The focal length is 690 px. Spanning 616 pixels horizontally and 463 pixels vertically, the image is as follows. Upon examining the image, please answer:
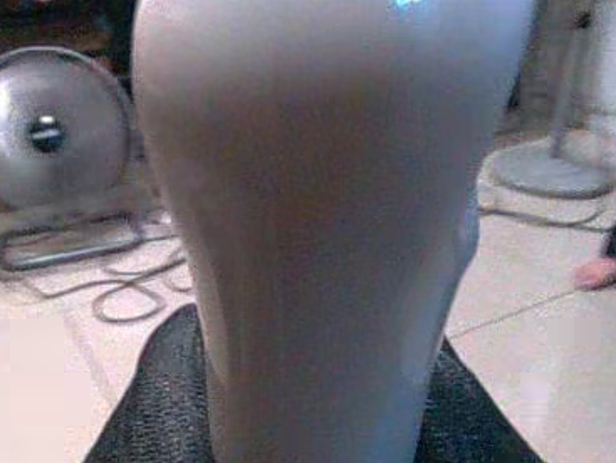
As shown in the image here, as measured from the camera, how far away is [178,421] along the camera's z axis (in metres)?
0.06

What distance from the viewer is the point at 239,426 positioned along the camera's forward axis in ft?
0.19

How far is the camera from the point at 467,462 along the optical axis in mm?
61

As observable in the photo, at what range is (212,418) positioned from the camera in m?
0.06

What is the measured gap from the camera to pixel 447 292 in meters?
0.06
